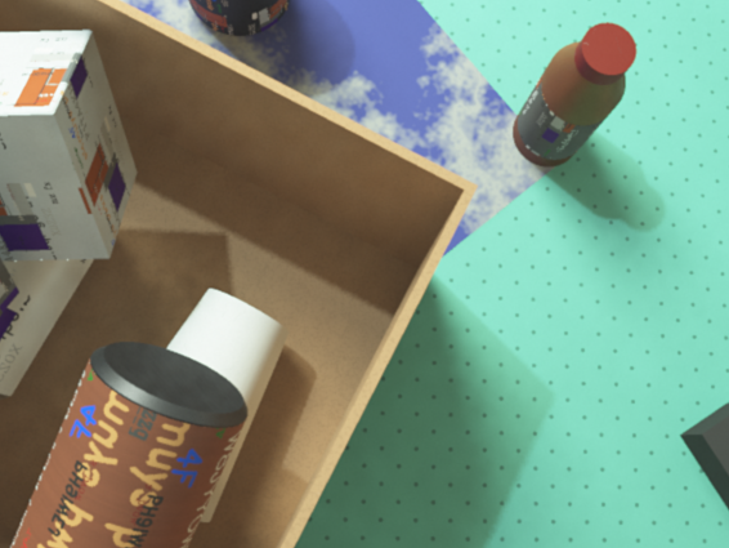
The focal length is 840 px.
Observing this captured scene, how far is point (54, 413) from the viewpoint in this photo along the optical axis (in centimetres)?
50.5

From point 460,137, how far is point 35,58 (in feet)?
0.90

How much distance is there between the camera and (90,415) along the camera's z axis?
35.2 cm

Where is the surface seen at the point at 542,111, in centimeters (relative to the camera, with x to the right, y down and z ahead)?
(10.6, -9.7, 49.8)

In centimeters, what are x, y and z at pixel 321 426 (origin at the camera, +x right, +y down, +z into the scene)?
(-2.6, 9.3, 51.3)

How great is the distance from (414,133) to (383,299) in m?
0.12

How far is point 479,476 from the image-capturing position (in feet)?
1.69

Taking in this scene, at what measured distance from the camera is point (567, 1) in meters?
0.59

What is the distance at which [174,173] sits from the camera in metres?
0.54

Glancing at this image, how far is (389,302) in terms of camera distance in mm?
531

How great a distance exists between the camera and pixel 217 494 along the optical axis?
45.6 centimetres

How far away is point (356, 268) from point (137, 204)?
144 millimetres

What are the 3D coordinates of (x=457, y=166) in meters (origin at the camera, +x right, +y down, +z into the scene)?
(0.062, -0.071, 0.556)

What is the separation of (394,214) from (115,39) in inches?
6.54

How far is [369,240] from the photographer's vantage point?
53.2 cm

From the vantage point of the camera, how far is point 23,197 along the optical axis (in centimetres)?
39.0
